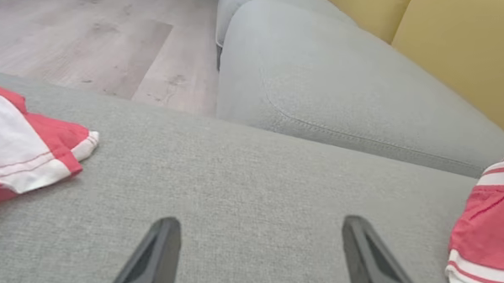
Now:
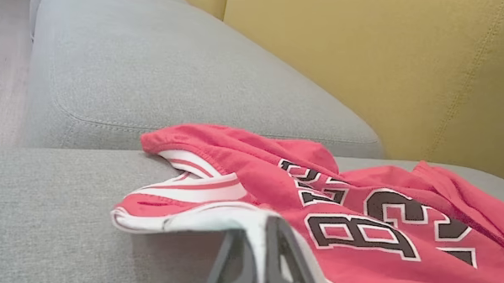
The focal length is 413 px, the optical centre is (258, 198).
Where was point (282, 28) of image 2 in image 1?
[455, 60]
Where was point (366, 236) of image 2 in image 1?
moved
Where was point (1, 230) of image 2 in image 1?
[281, 180]
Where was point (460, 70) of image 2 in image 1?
out of view
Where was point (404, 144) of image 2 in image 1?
out of view
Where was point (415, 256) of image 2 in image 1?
moved
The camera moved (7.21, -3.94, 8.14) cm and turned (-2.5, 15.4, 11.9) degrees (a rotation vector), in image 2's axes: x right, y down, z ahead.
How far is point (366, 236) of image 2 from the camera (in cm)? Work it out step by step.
In image 1: it moved, so can't triangulate
Depth ≈ 25.9 cm
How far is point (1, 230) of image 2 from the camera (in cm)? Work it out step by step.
In image 1: (281, 180)
Lens distortion: small
Corrected for the turn = (281, 180) rotated by (2.5, -15.4, -11.9) degrees = (163, 169)
Parallax in x = 163 − 1 = 162 px
Pixels from centre = 163 − 258 = -95 px
Depth = (focal length × move right − pixels from centre × move ahead) ÷ parallax = (413 × 7.21 − (-95) × 8.14) ÷ 162 = (2977.73 − (-773.3)) ÷ 162 = 3751.03 ÷ 162 = 23.2 cm
